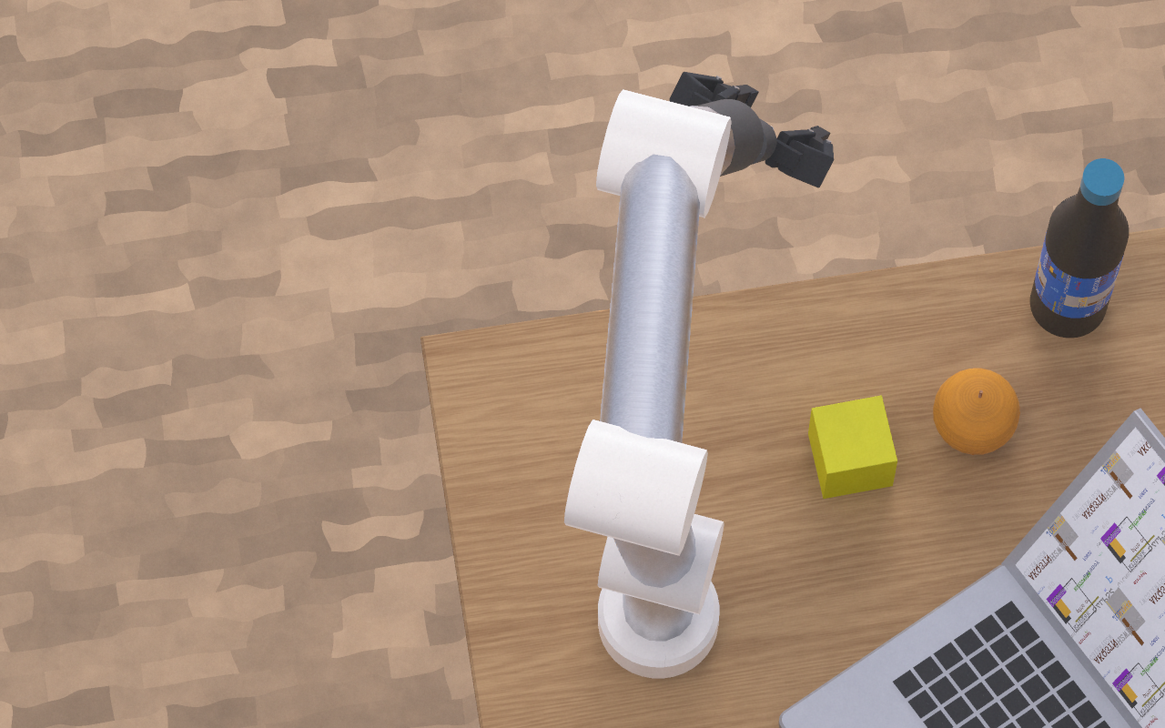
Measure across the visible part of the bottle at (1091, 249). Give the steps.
Physical span ≈ 5.9 cm
Endpoints: (1045, 237), (1122, 258)
Span in the image = sqrt((1122 - 1045)^2 + (258 - 237)^2) = 80 px
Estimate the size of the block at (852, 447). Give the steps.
Physical span ≈ 7.1 cm
Endpoints: (844, 402), (861, 491)
Span in the image = sqrt((861 - 844)^2 + (491 - 402)^2) = 91 px
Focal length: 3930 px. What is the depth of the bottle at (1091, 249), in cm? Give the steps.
Depth = focal length * physical span / span in the image = 3930 * 5.9 / 80 = 289.8 cm
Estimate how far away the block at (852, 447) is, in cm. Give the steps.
Depth = focal length * physical span / span in the image = 3930 * 7.1 / 91 = 306.6 cm
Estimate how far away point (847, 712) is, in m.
2.918
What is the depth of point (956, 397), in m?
2.965
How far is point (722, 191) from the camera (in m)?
3.933
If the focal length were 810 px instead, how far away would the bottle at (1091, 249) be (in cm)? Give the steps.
Depth = focal length * physical span / span in the image = 810 * 5.9 / 80 = 59.7 cm
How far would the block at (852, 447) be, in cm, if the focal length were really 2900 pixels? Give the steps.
Depth = focal length * physical span / span in the image = 2900 * 7.1 / 91 = 226.3 cm
